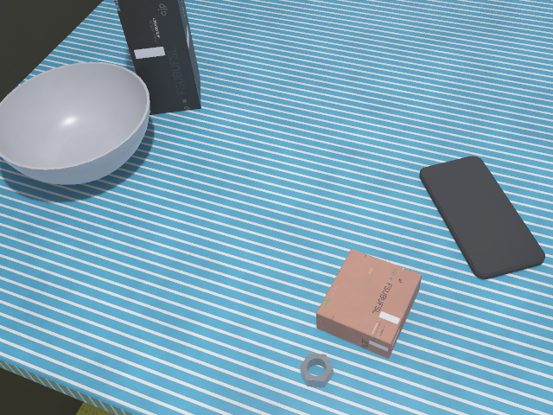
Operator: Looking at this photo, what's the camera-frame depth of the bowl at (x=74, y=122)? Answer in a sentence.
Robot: The bowl at (x=74, y=122) appears at a camera distance of 79.3 cm.
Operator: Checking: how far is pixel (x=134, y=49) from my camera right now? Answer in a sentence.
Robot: The z-distance from the camera to pixel (x=134, y=49) is 73.0 cm.
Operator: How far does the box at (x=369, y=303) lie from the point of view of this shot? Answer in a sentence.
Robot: From the viewpoint of this photo, the box at (x=369, y=303) is 57.1 cm away.
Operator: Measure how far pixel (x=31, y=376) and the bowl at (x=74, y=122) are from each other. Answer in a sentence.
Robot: The estimated distance from the bowl at (x=74, y=122) to pixel (x=31, y=376) is 33.5 cm.
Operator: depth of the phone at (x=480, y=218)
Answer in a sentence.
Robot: Relative to the camera, the phone at (x=480, y=218) sits at a depth of 65.0 cm.
